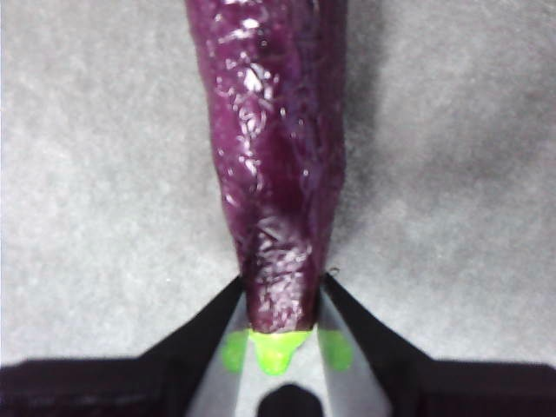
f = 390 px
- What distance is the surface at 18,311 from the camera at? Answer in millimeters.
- The depth is 171 millimeters.
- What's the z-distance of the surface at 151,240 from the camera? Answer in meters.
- Approximately 0.15 meters.
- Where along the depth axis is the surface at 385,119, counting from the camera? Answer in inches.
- That's 5 inches.
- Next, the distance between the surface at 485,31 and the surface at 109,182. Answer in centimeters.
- ~13 centimeters
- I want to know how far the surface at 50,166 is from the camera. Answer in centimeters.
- 15 centimeters from the camera.
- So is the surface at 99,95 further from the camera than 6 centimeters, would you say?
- yes
